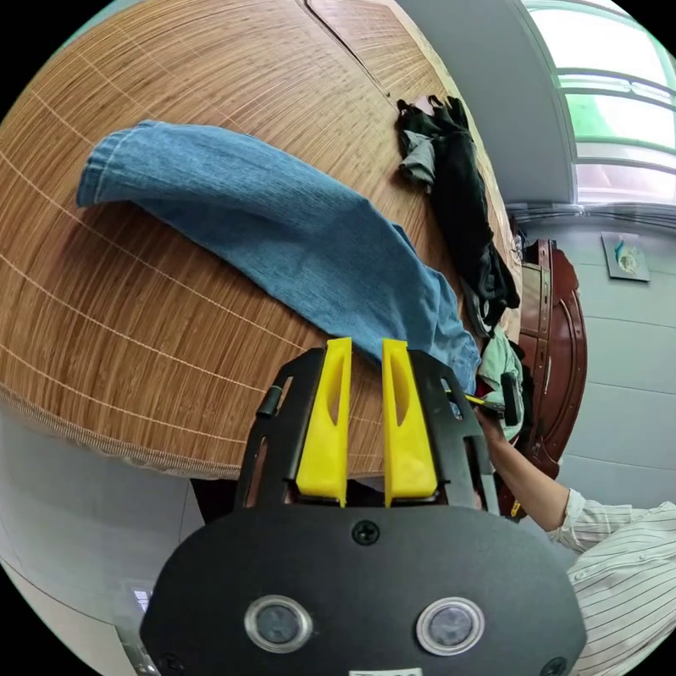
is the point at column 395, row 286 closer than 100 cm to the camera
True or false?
true
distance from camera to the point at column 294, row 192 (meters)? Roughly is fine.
0.33 m or so.
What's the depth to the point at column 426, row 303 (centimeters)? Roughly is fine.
62 cm.
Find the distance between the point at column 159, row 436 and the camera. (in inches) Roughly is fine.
Close to 11 in.
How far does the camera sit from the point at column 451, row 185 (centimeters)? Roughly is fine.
Its depth is about 66 cm.
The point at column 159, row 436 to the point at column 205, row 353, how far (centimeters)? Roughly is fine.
Close to 14 cm.
